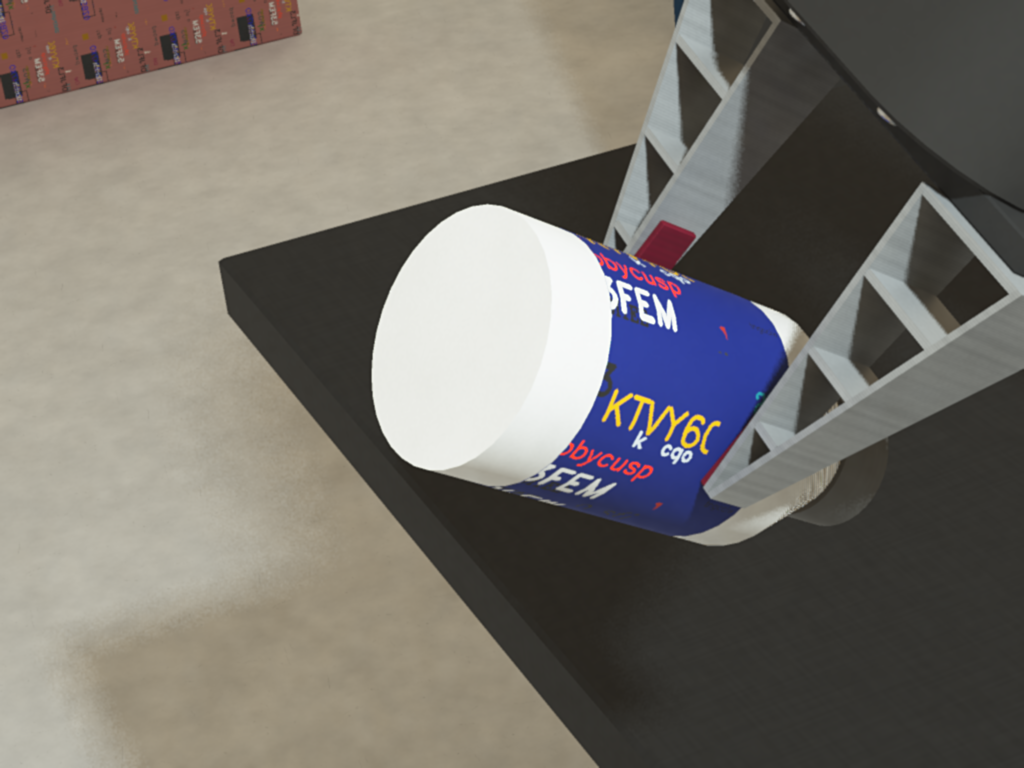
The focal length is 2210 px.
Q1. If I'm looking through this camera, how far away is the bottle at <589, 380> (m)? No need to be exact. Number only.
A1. 0.40

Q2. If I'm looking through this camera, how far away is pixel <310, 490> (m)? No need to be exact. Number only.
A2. 2.43

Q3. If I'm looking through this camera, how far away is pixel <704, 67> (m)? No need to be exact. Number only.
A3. 0.45

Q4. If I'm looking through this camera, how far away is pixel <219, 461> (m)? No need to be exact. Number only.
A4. 2.51

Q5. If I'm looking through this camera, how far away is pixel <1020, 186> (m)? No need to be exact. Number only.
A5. 0.39

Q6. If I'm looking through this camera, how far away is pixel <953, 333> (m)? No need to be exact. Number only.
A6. 0.38

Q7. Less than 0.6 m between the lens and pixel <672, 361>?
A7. Yes

